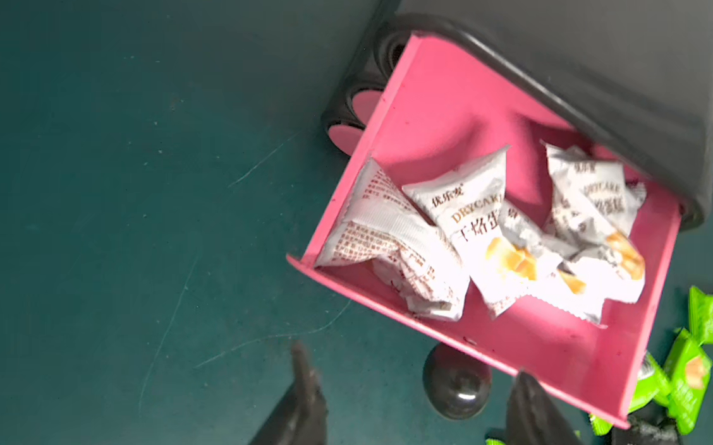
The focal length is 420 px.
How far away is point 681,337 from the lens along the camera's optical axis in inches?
15.71

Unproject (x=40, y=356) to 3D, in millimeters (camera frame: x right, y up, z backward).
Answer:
(-168, -65, -271)

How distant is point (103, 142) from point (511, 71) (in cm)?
25.0

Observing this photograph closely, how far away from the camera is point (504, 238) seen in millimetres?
187

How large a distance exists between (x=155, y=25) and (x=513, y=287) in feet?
0.916

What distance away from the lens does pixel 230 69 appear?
308mm

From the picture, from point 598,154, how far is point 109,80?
29.9 cm

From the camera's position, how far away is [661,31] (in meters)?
0.191

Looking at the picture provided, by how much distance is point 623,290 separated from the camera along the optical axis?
18.8cm

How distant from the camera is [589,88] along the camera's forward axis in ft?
0.566

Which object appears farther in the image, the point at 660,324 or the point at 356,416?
the point at 660,324

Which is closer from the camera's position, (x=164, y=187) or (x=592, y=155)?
(x=592, y=155)

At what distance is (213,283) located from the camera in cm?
29.6

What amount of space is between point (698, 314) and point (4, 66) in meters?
0.598

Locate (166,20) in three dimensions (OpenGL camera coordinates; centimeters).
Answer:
(-12.9, 13.2, -29.9)

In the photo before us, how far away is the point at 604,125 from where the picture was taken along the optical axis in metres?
0.172

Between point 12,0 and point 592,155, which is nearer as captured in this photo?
point 592,155

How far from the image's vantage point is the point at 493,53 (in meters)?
0.160

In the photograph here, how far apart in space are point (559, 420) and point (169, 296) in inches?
10.12

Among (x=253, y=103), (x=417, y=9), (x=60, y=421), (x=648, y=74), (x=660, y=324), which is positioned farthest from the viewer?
(x=660, y=324)

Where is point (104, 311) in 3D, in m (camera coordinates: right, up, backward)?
(-0.142, -0.045, -0.279)

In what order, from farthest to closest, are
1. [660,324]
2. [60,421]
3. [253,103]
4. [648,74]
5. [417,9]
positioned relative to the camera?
[660,324]
[253,103]
[60,421]
[648,74]
[417,9]

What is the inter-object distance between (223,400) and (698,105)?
0.317 metres
